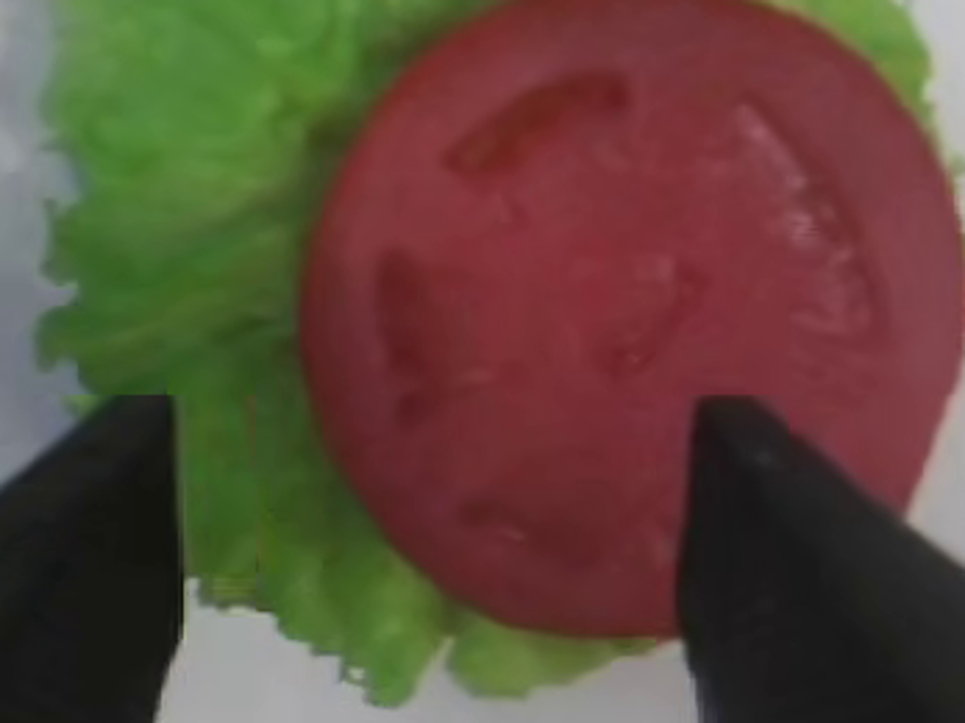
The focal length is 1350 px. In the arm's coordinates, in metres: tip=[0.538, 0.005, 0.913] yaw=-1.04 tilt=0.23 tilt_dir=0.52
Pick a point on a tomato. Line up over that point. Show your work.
Tomato: pixel (629, 293)
Going straight down, the gripper lands at: (434, 377)
Offset right in the image ≈ 0.024 m
Offset up in the image ≈ 0.011 m
Image right, in the arm's axes = (cos(yaw), sin(yaw)) = (cos(-1.04), sin(-1.04)) = (0.506, -0.862)
Image up, in the arm's axes = (-sin(yaw), cos(yaw)) = (0.862, 0.506)
Move = offset right × image right + offset up × image up = 0.024 × (0.506, -0.862) + 0.011 × (0.862, 0.506) = (0.022, -0.015) m
New position = tip + move = (0.538, 0.005) + (0.022, -0.015) = (0.560, -0.010) m
Length of the move = √(0.022² + (-0.015)²) = 0.027 m
Lined up already (within 0.02 m)? 0.027 ≥ 0.02, so no
